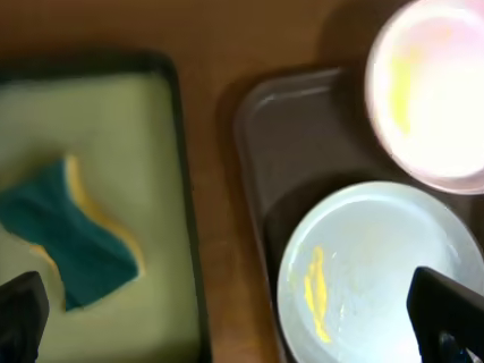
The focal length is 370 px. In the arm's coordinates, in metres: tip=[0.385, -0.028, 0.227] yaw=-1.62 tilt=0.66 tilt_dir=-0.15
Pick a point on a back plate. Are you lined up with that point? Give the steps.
Back plate: at (461, 89)
Going straight down, the gripper lands at: (208, 251)
Offset right in the image ≈ 0.249 m
Offset up in the image ≈ 0.159 m
Image right, in the arm's axes = (cos(yaw), sin(yaw)) = (cos(-1.62), sin(-1.62)) = (-0.049, -0.999)
Image up, in the arm's axes = (-sin(yaw), cos(yaw)) = (0.999, -0.049)
Move = offset right × image right + offset up × image up = 0.249 × (-0.049, -0.999) + 0.159 × (0.999, -0.049) = (0.147, -0.257) m
New position = tip + move = (0.385, -0.028) + (0.147, -0.257) = (0.532, -0.285) m
Length of the move = √(0.147² + (-0.257)²) = 0.296 m
Lined up (within 0.02 m)? 0.296 ≥ 0.02, so no
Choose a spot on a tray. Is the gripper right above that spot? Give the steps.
Tray: at (276, 146)
Going straight down, the gripper lands at: (208, 251)
Offset right in the image ≈ 0.061 m
Offset up in the image ≈ 0.095 m
Image right, in the arm's axes = (cos(yaw), sin(yaw)) = (cos(-1.62), sin(-1.62)) = (-0.049, -0.999)
Image up, in the arm's axes = (-sin(yaw), cos(yaw)) = (0.999, -0.049)
Move = offset right × image right + offset up × image up = 0.061 × (-0.049, -0.999) + 0.095 × (0.999, -0.049) = (0.092, -0.066) m
New position = tip + move = (0.385, -0.028) + (0.092, -0.066) = (0.477, -0.094) m
Length of the move = √(0.092² + (-0.066)²) = 0.113 m
Lined up (within 0.02 m)? 0.113 ≥ 0.02, so no
